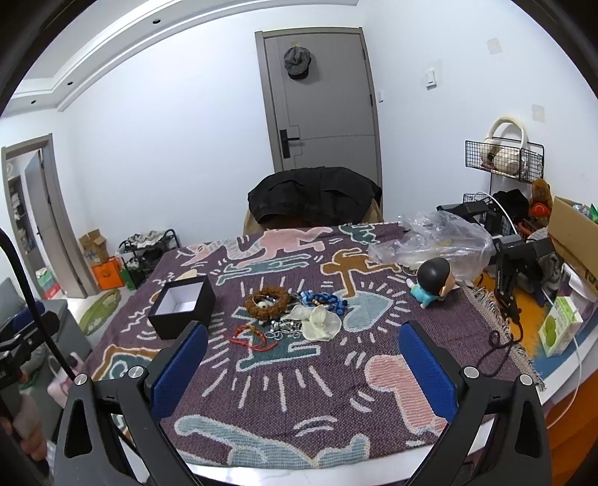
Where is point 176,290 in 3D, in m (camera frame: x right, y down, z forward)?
(-0.275, 0.073, 0.445)

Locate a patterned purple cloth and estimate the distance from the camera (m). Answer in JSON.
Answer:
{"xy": [299, 374], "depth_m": 0.286}

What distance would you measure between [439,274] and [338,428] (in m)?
0.266

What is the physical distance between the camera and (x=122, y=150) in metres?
1.493

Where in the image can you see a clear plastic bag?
[437, 239]

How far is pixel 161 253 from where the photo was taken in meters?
1.833

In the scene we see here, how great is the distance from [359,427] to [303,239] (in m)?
0.522

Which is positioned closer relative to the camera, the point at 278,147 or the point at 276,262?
the point at 276,262

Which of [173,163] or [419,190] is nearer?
[419,190]

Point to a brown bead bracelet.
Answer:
(267, 300)

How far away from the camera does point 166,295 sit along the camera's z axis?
420 mm

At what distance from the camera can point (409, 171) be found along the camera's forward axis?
130.2 cm

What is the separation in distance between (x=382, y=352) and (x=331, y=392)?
0.094 metres

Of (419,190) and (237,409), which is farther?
(419,190)

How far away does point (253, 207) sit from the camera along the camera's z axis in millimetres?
831

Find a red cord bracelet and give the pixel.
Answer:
(249, 337)

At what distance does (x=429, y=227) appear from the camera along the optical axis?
0.477 meters

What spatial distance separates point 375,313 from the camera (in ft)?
1.211

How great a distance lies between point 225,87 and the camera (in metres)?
1.392

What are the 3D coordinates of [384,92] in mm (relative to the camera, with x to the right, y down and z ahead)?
(602, -1216, 1297)

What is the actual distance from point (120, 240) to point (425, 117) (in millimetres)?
2866
